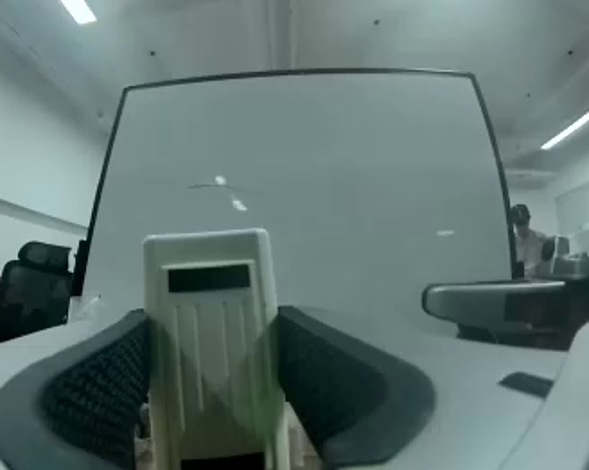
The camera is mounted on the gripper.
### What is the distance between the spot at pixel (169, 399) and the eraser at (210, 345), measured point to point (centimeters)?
2.5 cm

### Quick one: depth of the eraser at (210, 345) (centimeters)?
9.5 cm

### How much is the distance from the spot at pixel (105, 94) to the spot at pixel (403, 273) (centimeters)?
449.4 cm

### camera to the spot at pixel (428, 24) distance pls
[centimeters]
257.5 cm

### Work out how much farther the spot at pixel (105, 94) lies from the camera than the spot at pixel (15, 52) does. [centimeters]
154.6 cm

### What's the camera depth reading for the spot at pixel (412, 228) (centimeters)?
76.0 cm

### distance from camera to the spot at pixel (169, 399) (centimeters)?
8.7 cm

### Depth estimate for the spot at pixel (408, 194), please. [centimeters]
77.3 cm

